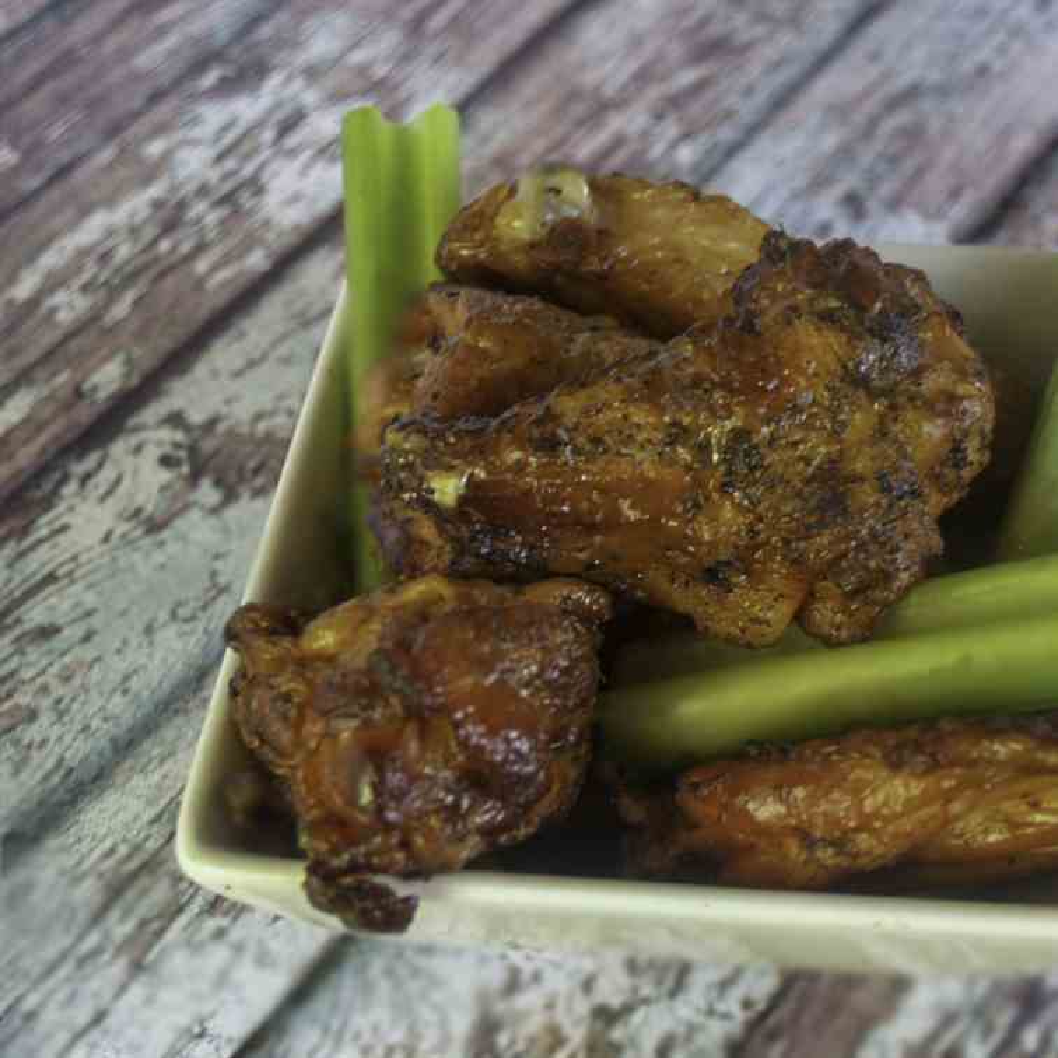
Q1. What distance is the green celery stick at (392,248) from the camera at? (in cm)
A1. 31.6 centimetres

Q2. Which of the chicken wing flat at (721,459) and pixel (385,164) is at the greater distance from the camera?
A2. pixel (385,164)

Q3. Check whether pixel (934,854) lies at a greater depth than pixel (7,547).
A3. no

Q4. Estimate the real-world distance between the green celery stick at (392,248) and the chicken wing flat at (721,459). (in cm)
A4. 8.5 centimetres

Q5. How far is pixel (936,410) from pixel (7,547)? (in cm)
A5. 18.7 centimetres

